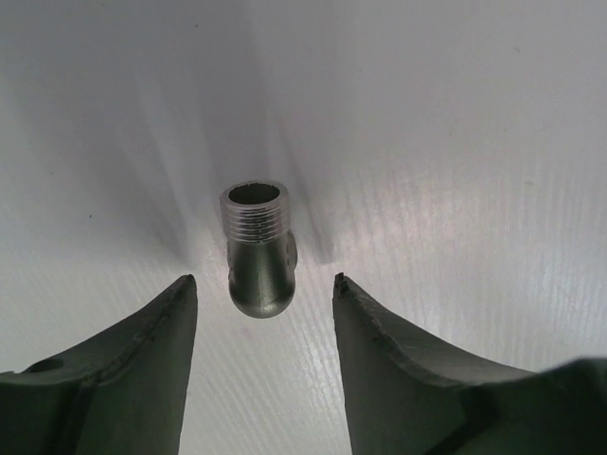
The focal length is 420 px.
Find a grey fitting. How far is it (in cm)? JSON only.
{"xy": [262, 255], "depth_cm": 12.2}
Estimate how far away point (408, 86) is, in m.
0.127
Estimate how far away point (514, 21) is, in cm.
11.9
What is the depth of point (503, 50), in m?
0.123
